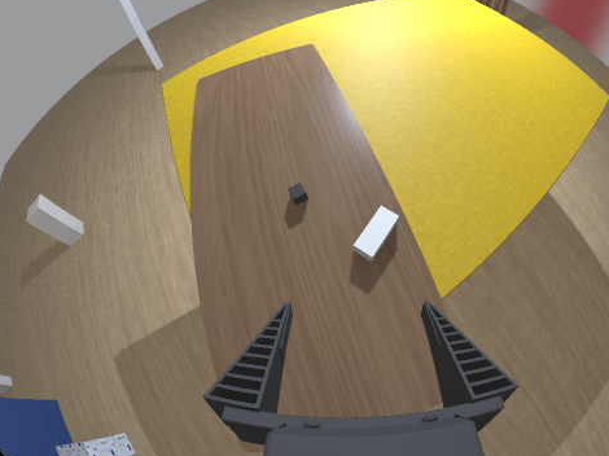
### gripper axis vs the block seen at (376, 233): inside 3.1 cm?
No.

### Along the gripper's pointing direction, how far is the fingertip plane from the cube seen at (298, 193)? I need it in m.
0.21 m.

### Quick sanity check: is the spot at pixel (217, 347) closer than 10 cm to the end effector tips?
No.

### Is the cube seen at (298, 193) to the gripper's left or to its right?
Left.

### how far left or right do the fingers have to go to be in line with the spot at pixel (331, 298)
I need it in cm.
Left by 2 cm.

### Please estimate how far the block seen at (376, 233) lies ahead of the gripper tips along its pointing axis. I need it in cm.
16 cm.

